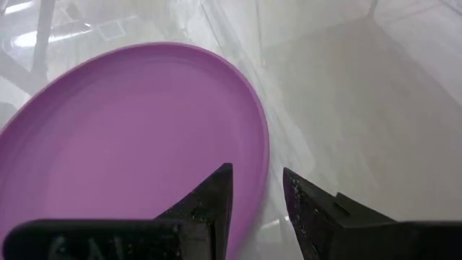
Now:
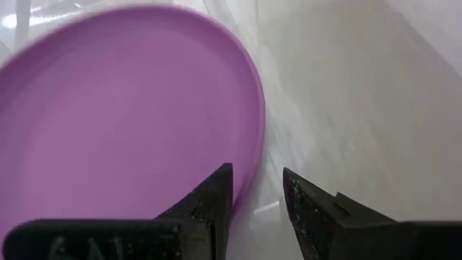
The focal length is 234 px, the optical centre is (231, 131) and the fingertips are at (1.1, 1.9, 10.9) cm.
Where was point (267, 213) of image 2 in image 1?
[271, 231]
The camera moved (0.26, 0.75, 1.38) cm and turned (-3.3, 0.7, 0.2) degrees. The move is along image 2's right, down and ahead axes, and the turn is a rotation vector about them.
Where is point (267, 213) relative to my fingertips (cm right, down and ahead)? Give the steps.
Same point in image 1: (271, 231)
Lens distortion: small
With the camera's turn undone = (271, 231) rotated by (3.3, -0.7, -0.2) degrees = (268, 215)
Shift in y = 215 - 213 = 2 px, too small to triangulate
Estimated depth ≈ 11.5 cm
Right of the camera = (x - centre x) · depth / focal length = (267 - 231) · 11.5 / 234 = 1.8 cm
Down from the camera = (y - centre y) · depth / focal length = (213 - 131) · 11.5 / 234 = 4.0 cm
From the fingertips = (right, down, depth) - fingertips = (1.8, 4.0, 11.5) - (1.1, 1.9, 10.9) = (0.7, 2.1, 0.6) cm
Is that point where the fingertips would close? no
